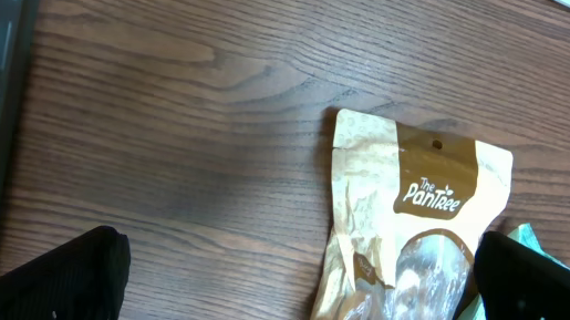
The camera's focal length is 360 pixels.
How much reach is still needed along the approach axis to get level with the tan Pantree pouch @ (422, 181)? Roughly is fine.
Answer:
12 cm.
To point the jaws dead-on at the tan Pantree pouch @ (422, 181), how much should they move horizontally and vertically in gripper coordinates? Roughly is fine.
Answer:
Right 8 cm and down 7 cm.
